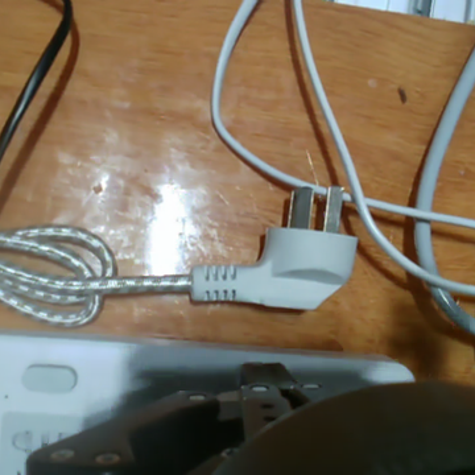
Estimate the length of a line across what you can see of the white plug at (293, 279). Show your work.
Actual span ~ 3.3 cm
Edge pixels: (265, 242), (316, 308)
Span in the image = sqrt((316 - 265)**2 + (308 - 242)**2) = 83 px
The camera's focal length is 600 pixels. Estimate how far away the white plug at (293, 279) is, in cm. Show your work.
Distance from the camera = focal length * actual span / span in the image = 600 * 3.3 / 83 = 23.9 cm
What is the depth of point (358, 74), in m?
0.27
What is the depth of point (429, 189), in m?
0.25
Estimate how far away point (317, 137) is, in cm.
27.0
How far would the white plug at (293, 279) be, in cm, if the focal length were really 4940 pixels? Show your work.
Distance from the camera = focal length * actual span / span in the image = 4940 * 3.3 / 83 = 196.4 cm
